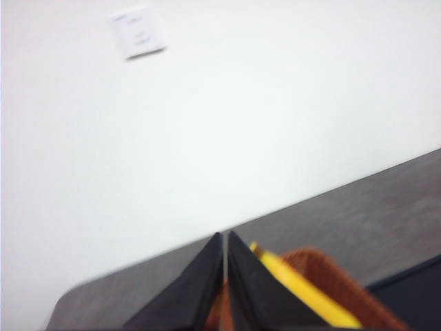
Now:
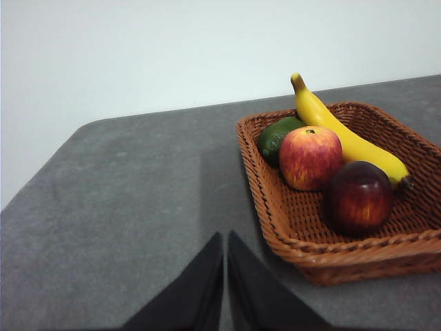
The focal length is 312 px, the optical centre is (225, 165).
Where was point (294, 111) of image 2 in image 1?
hidden
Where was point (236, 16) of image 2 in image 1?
[187, 173]
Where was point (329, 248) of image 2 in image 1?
out of view
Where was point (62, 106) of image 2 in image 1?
[34, 286]
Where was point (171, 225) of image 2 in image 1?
out of view
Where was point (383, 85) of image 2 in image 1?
[322, 199]
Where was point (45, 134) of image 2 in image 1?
[19, 315]
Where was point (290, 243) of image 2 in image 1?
out of view
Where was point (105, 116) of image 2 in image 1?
[77, 284]
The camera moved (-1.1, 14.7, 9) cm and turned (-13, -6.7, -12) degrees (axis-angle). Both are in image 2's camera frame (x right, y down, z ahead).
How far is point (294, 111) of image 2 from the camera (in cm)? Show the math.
In image 1: hidden, so can't triangulate
Depth by eye: about 45.4 cm
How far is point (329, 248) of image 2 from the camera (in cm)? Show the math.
In image 1: out of view, so can't triangulate
Depth by eye: about 21.2 cm
